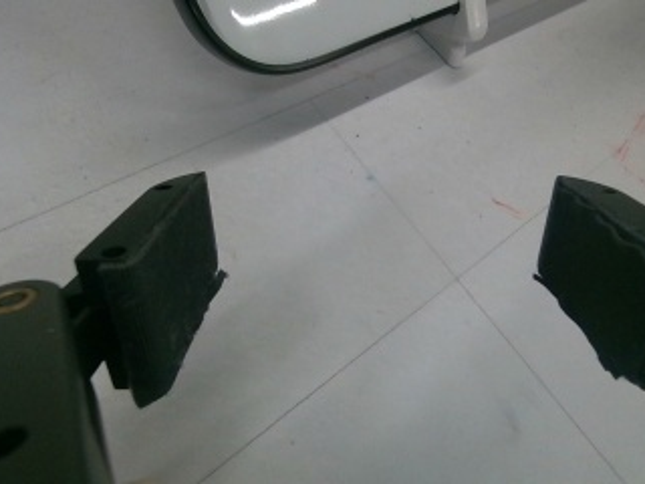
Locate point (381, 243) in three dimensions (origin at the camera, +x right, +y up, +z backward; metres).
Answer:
(0.022, 0.000, -0.157)

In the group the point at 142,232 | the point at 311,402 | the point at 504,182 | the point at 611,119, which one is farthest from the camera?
the point at 611,119

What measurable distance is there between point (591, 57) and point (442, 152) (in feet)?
0.409

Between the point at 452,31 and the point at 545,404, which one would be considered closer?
the point at 545,404

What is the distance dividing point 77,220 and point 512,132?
0.580ft

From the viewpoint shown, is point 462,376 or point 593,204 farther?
point 462,376

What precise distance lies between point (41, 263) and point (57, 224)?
0.043 ft

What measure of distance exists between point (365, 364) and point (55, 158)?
0.122m

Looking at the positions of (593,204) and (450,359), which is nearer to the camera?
(593,204)

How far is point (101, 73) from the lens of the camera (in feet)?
0.551

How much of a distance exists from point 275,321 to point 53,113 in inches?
4.18

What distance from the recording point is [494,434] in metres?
0.134

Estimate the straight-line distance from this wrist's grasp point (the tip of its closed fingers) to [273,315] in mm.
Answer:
51

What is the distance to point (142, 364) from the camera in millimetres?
77

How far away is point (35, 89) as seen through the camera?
0.527 ft

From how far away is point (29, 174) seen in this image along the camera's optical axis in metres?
0.147

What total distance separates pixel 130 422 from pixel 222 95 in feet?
0.389

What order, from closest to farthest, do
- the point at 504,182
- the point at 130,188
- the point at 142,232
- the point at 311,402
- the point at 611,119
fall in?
the point at 142,232, the point at 311,402, the point at 130,188, the point at 504,182, the point at 611,119

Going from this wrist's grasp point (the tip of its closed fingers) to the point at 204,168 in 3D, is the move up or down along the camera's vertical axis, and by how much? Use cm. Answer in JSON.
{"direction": "up", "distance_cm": 2.2}

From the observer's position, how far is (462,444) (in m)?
0.131

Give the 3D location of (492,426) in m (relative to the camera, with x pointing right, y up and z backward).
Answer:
(0.055, -0.059, -0.135)

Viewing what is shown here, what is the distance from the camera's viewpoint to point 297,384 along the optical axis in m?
0.132

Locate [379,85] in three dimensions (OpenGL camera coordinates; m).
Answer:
(0.026, 0.068, -0.190)

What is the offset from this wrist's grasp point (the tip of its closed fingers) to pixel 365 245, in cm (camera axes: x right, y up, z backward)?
(0.3, -0.6, -4.9)

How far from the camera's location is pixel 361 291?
0.487 feet

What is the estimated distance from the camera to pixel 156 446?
0.119 meters

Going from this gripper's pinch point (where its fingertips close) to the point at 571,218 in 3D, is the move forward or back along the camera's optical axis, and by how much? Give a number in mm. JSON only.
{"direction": "back", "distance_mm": 18}
